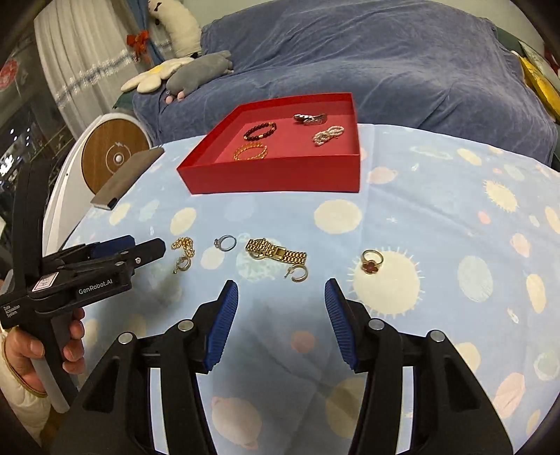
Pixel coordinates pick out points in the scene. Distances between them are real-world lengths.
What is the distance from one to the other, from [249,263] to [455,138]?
0.404m

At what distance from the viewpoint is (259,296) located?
7.16 inches

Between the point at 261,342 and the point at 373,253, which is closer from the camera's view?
the point at 261,342

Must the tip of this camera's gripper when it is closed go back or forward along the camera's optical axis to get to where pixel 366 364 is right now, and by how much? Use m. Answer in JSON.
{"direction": "back", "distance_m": 0.068}

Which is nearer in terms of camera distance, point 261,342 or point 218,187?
point 261,342

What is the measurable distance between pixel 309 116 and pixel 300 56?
835 millimetres

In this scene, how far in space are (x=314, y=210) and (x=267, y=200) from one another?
0.198ft

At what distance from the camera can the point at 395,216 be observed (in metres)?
0.201

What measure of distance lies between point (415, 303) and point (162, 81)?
145.6 cm

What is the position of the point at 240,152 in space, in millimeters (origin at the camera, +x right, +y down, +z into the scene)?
(-69, -129, 353)

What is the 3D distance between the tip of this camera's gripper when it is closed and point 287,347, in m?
0.059

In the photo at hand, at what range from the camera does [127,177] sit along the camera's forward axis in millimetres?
406

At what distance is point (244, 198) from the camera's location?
0.271 metres

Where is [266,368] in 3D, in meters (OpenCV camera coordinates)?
(-0.011, 0.108, 0.139)

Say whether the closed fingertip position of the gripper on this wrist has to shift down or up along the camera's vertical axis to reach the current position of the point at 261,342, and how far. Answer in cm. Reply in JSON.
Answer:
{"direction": "down", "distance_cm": 5.5}

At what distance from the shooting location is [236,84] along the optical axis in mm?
795

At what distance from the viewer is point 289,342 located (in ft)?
0.493

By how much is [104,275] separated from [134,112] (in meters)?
1.314

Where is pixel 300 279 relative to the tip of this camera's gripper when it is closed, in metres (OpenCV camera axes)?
(0.016, 0.009, 0.055)

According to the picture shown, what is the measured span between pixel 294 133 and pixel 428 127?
0.580 meters

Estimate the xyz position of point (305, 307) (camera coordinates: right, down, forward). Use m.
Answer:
(0.021, 0.066, 0.167)

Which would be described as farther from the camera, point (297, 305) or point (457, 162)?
point (457, 162)

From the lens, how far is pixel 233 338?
16.0cm

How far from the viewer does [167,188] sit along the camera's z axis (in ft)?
1.126

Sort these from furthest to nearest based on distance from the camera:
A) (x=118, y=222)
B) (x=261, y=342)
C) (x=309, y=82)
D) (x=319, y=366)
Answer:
(x=309, y=82), (x=118, y=222), (x=261, y=342), (x=319, y=366)

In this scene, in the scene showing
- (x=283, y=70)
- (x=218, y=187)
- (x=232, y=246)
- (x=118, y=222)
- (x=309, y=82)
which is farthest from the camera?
(x=283, y=70)

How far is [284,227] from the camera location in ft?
0.741
